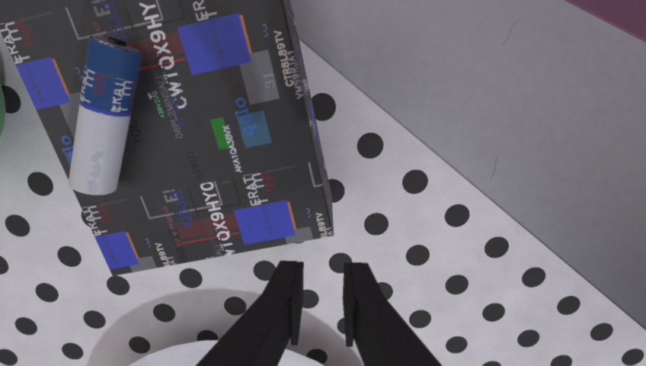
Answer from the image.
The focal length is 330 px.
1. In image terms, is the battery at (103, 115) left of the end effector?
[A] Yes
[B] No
[A]
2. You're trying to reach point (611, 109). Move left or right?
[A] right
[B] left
[A]
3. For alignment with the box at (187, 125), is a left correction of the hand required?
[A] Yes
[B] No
[A]
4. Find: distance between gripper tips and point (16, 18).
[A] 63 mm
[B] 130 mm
[B]
